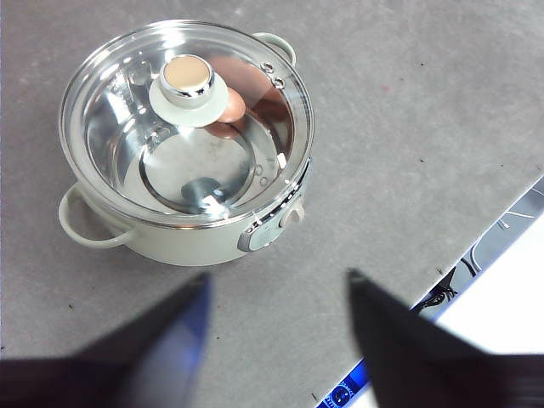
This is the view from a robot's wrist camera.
which closer to hand, the small brown-orange egg @ (x=235, y=110) or the lid @ (x=185, y=125): The lid
